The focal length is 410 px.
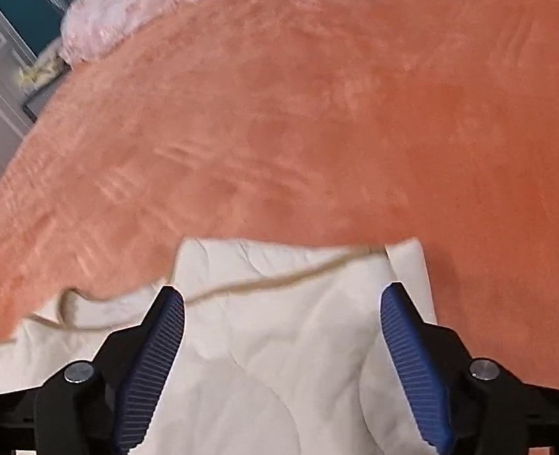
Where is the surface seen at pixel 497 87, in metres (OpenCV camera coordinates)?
(0.200, -0.123, 0.317)

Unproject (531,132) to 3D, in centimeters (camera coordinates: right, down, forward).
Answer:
(20.0, -7.0, 27.2)

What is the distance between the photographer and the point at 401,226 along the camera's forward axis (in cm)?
28.4

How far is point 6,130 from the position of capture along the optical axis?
161.2 centimetres

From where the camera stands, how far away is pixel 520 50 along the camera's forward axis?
1.087 feet

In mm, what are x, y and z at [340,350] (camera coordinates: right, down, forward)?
(35, 72, 227)

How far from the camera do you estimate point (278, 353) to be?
0.802 feet

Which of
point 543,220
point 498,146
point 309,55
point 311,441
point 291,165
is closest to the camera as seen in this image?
point 311,441

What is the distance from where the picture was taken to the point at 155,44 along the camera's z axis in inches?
38.25

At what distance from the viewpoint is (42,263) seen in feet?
1.688

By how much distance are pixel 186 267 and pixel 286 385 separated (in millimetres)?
148

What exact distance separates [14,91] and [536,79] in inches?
86.76

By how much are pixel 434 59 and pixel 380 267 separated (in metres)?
0.265

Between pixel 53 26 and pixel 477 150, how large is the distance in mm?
2163

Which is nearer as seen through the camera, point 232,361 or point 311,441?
point 311,441

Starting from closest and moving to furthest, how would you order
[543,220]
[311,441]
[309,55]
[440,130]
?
[311,441], [543,220], [440,130], [309,55]

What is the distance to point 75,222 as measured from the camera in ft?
1.768

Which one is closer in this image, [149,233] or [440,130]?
[440,130]

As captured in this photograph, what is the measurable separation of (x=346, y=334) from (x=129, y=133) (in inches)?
21.41

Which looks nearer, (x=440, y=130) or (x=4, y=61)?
(x=440, y=130)

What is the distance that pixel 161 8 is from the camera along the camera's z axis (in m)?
1.150

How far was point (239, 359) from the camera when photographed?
254 millimetres

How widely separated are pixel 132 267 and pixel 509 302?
349 mm
